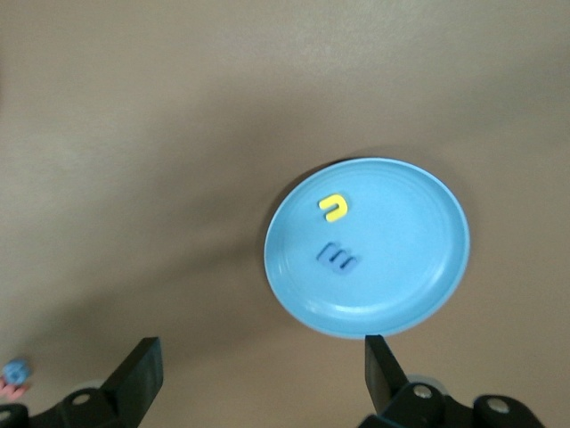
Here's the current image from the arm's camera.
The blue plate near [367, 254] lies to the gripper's right.
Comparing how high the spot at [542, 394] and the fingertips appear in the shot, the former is lower.
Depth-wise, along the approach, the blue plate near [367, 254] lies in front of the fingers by 7.6 in.
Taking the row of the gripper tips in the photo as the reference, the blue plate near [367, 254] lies above it.
